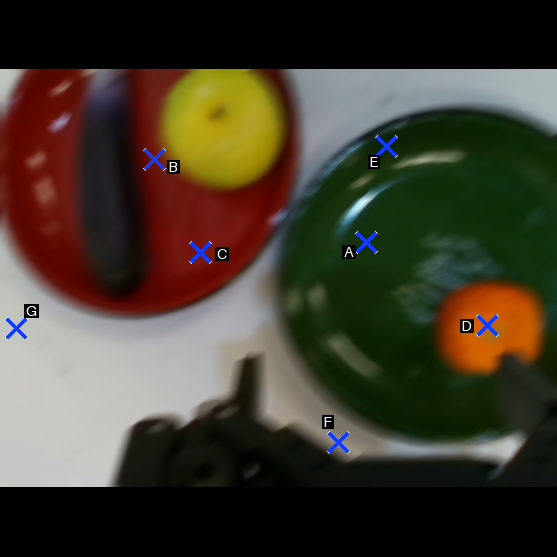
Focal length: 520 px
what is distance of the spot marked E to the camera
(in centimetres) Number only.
37.4
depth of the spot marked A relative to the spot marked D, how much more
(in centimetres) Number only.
6.4
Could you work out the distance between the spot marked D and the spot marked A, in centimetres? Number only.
10.6
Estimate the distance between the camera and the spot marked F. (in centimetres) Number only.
39.1
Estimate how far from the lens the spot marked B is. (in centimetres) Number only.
42.8
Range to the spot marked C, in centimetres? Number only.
41.6
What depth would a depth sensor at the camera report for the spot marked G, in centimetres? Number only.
44.8
